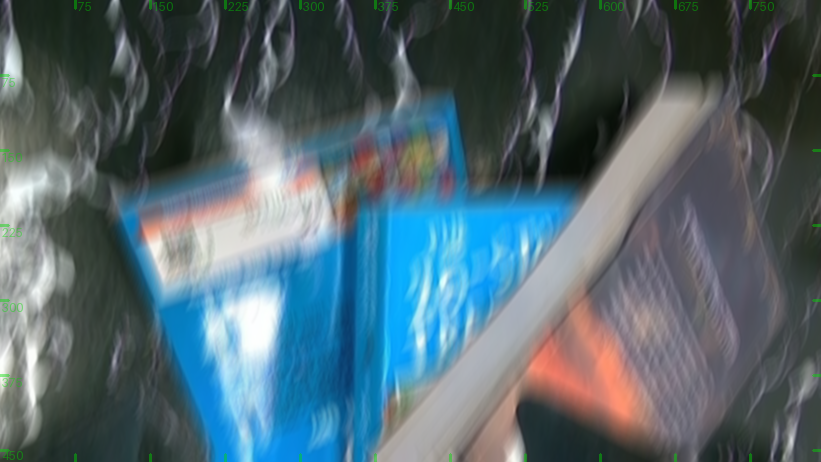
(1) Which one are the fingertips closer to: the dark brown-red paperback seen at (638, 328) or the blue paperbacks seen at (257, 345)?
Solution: blue paperbacks
